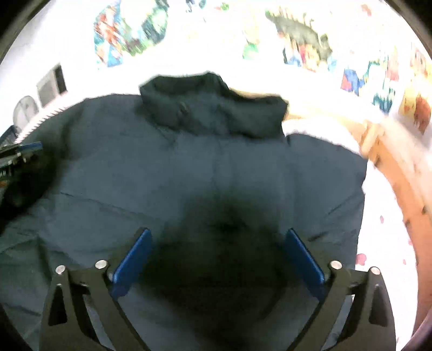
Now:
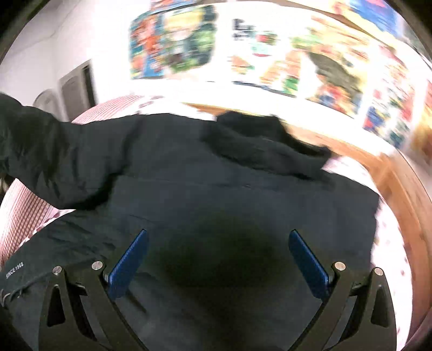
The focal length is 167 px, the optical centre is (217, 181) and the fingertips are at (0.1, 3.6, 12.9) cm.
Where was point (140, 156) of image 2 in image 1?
[77, 140]
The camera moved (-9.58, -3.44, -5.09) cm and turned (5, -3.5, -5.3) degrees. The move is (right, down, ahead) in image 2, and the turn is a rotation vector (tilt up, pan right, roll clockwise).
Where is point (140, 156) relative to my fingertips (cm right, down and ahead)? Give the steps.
In image 1: (77, 140)
Lens distortion: too large to triangulate
Depth ≈ 29.7 cm
Right of the camera ≈ -14.9 cm
Down from the camera ≈ -4.9 cm
Offset = (right, down, depth) - fingertips = (-14.9, -4.9, 29.7) - (0.1, 3.6, 12.9) = (-15.0, -8.5, 16.8) cm
Would the fingertips close on that exact spot? no
